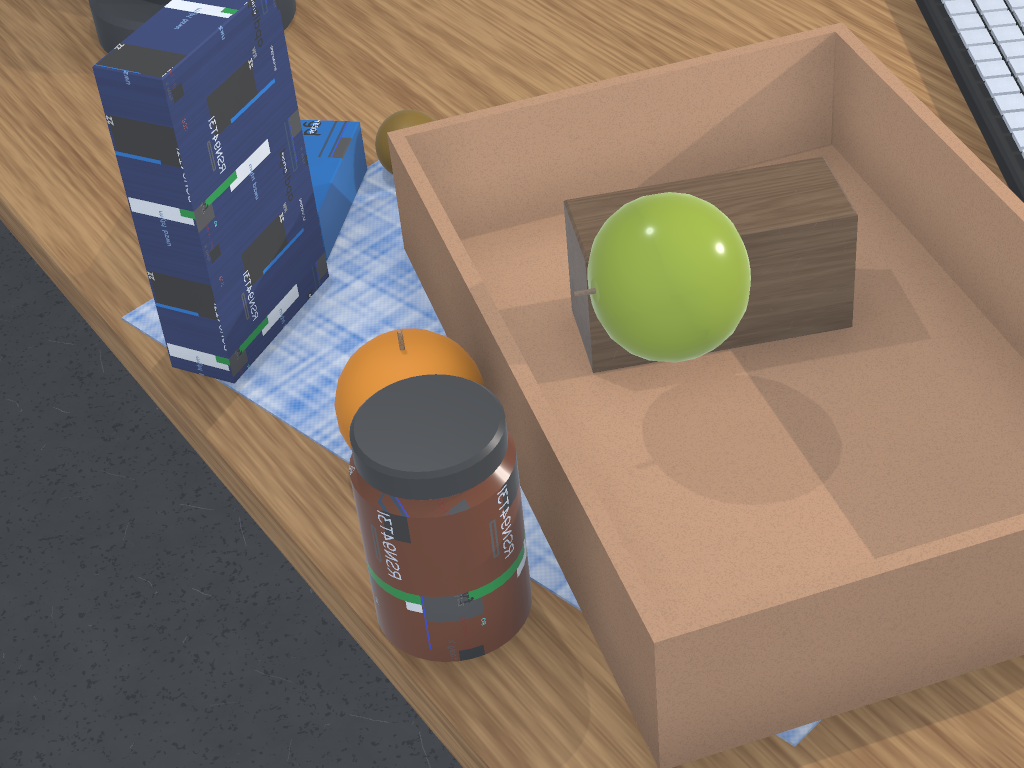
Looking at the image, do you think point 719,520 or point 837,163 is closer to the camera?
point 719,520

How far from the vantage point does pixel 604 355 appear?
0.873 meters

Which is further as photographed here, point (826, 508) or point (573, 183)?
point (573, 183)

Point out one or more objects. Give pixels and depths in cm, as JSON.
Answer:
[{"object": "jar", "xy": [441, 517], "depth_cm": 69.0}]

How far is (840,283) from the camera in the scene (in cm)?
87.1

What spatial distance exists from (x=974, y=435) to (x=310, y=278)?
13.87 inches

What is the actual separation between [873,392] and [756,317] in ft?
0.223

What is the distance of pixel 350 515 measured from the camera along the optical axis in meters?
0.824

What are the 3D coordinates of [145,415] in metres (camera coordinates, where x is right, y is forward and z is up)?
(-0.435, 2.121, -0.037)

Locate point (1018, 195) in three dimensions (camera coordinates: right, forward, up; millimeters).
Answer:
(272, 960, 101)

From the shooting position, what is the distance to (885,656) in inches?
27.49

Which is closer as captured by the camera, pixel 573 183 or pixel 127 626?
pixel 573 183

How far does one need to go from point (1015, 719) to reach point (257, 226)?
429 mm

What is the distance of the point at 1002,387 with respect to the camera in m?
0.848

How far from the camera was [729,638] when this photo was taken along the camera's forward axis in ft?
2.170

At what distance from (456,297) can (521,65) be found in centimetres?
31.0

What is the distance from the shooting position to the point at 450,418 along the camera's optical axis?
0.703 m

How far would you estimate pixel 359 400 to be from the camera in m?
0.802
